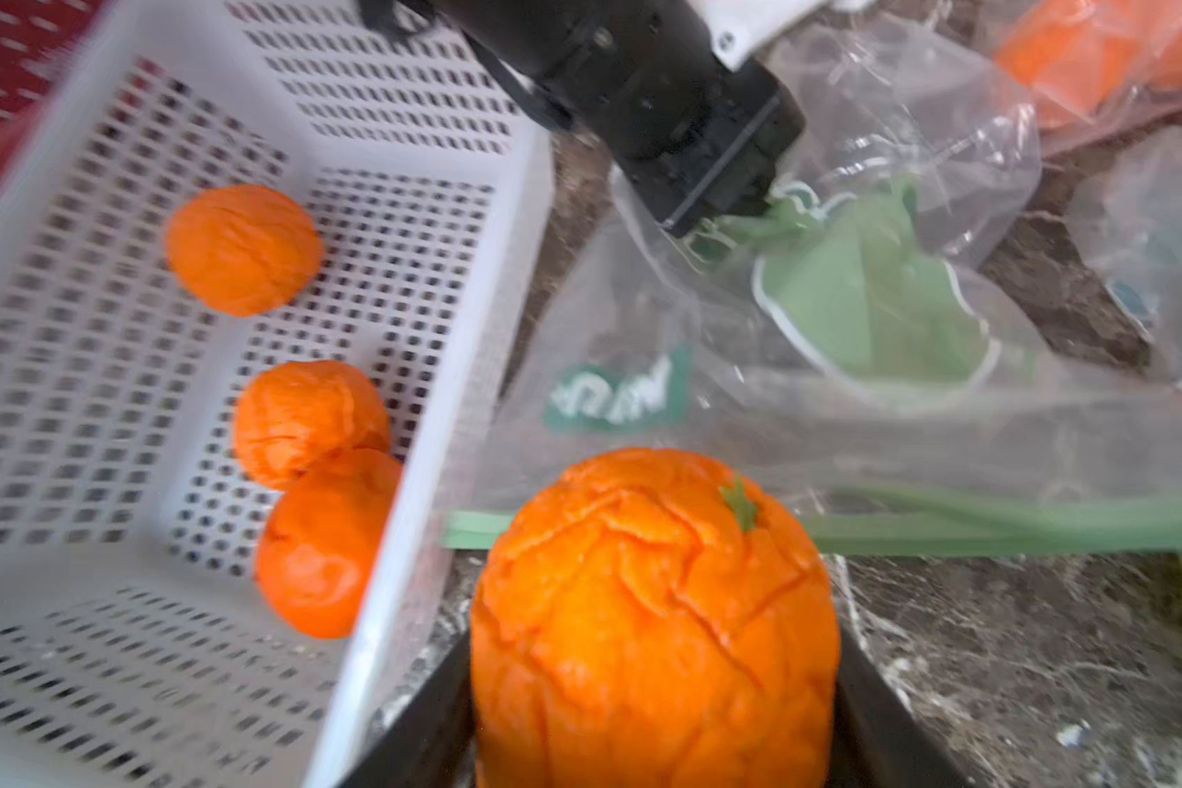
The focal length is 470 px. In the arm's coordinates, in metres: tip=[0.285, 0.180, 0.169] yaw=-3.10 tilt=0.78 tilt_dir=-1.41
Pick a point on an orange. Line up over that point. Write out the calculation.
Orange: at (653, 618)
Where the gripper would land: (655, 633)
Gap right in the image ≈ 0.004 m
Gap up in the image ≈ 0.008 m
Image right, in the arm's axes = (cos(yaw), sin(yaw)) = (cos(-3.10), sin(-3.10)) = (-0.999, -0.042)
Image up, in the arm's axes = (-sin(yaw), cos(yaw)) = (0.042, -0.999)
Move = gap right × image right + gap up × image up = 0.004 × (-0.999, -0.042) + 0.008 × (0.042, -0.999) = (-0.004, -0.008) m
New position = tip + move = (0.285, 0.180) + (-0.004, -0.008) = (0.281, 0.172) m
Distance to move = √((-0.004)² + (-0.008)²) = 0.009 m
Already lined up (within 0.02 m)? 0.009 < 0.02, so yes
